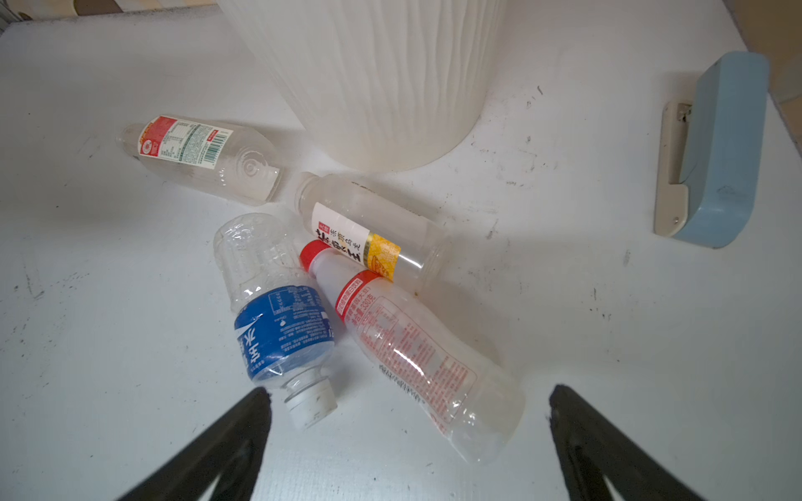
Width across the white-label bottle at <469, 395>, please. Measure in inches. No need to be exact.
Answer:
My estimate is 2 in.
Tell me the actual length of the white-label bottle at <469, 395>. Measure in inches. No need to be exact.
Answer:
close to 8 in
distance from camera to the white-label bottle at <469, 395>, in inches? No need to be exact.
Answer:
Its depth is about 7 in.
